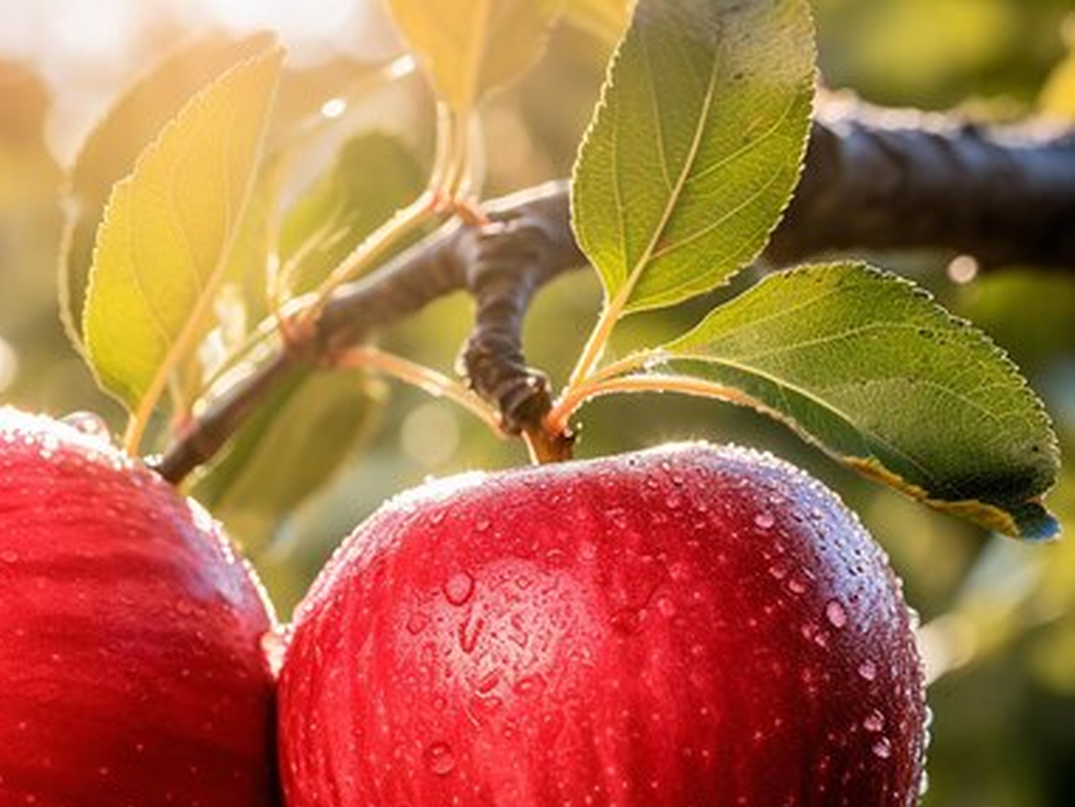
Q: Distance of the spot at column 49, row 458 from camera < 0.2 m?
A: Nope.
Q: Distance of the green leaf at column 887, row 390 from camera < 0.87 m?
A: Yep.
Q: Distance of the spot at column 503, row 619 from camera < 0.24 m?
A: Nope.
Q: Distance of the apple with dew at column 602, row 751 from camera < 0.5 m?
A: Yep.
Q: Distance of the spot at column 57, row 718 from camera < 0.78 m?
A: Yep.
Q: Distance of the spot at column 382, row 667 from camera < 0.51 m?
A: Yep.
